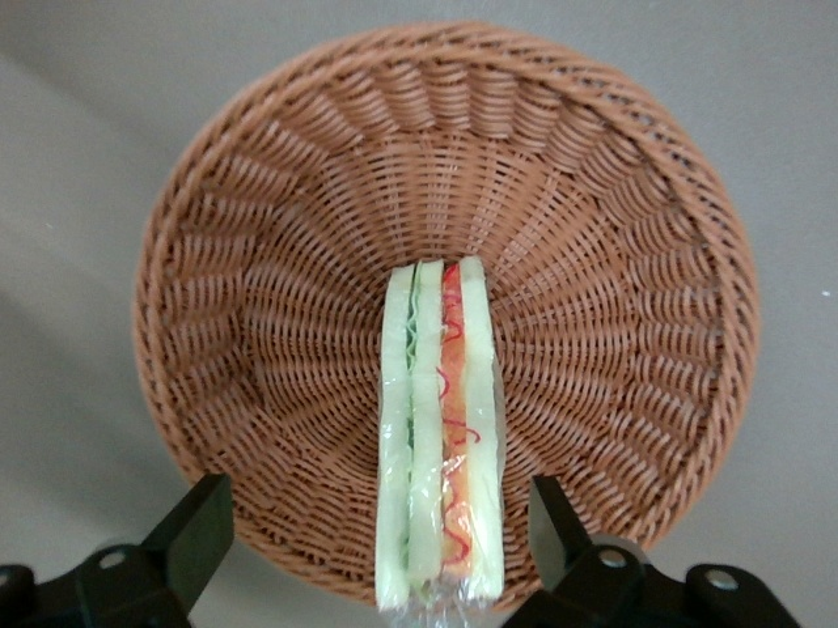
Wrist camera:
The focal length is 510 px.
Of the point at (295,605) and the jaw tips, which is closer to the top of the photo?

The jaw tips.

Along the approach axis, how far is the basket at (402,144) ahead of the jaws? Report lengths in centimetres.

About 11.2 cm.

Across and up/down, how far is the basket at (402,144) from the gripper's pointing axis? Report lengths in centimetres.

Right by 0.3 cm, up by 12.4 cm.

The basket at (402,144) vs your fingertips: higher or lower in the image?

Higher.

